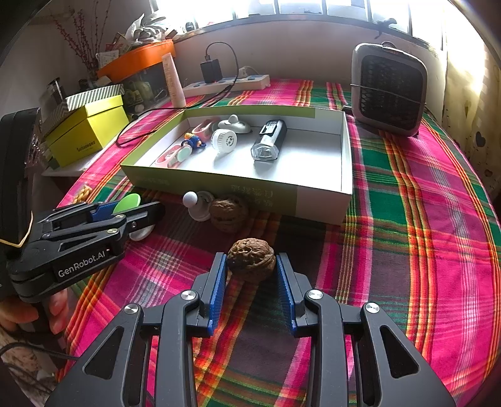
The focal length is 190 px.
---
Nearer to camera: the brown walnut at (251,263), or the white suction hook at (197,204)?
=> brown walnut
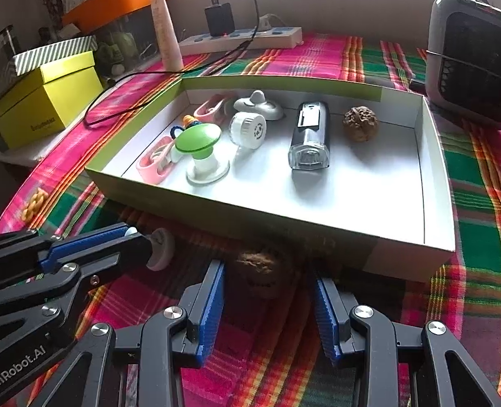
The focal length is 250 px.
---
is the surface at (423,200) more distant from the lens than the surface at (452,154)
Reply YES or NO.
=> NO.
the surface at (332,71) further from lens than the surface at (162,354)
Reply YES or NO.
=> YES.
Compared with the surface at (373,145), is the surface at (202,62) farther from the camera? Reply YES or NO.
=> YES.
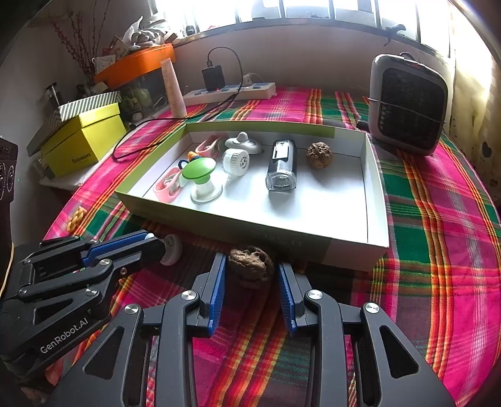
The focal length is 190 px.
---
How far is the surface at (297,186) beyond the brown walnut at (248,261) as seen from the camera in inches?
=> 2.9
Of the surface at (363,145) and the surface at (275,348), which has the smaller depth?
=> surface at (275,348)
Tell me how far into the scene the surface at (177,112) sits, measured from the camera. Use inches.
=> 14.4
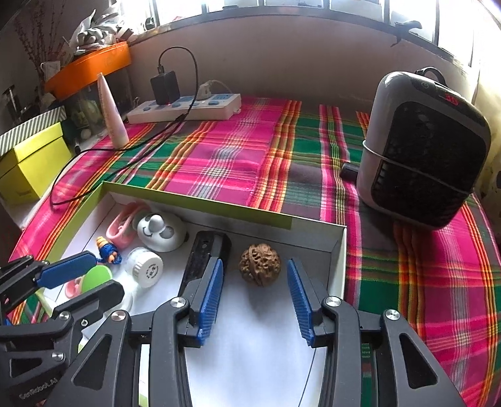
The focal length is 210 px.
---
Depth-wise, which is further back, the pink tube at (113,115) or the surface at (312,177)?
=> pink tube at (113,115)
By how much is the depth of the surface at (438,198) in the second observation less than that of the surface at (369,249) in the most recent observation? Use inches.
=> 1.6
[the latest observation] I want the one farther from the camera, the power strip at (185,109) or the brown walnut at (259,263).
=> power strip
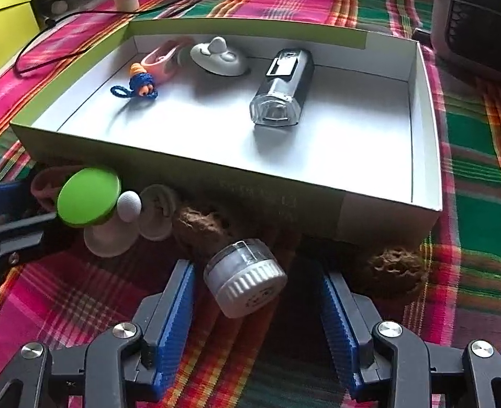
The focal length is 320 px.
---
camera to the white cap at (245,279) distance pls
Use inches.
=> 4.1
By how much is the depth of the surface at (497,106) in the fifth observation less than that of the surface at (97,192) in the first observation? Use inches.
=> 1.9
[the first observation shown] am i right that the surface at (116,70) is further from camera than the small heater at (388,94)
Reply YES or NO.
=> YES.
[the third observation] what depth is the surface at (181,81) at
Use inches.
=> 21.0
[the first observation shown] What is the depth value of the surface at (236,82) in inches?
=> 15.6
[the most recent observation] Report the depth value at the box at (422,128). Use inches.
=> 5.7
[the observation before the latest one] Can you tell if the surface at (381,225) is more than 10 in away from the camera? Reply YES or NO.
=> NO.
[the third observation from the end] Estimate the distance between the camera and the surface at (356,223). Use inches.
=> 5.6
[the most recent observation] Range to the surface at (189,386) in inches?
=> 4.2
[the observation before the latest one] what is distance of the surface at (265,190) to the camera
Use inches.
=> 8.0
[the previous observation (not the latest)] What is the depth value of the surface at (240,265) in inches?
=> 5.2
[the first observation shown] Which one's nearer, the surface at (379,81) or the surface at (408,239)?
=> surface at (408,239)
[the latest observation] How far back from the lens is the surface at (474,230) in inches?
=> 5.2
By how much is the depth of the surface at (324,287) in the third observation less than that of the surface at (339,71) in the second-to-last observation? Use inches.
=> 8.9
